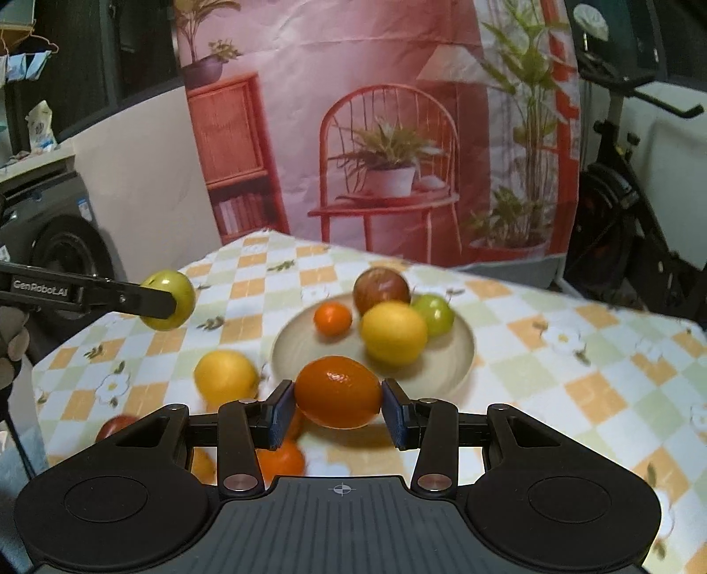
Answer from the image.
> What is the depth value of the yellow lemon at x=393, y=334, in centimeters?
About 28.2 centimeters.
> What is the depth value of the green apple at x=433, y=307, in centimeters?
About 31.2 centimeters.
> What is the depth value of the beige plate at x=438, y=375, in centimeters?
About 29.1 centimeters.
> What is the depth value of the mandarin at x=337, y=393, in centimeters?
About 12.8 centimeters.
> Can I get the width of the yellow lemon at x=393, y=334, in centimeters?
Maybe 6.2 centimeters.
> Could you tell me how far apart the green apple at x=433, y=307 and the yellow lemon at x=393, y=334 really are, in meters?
approx 0.058 meters
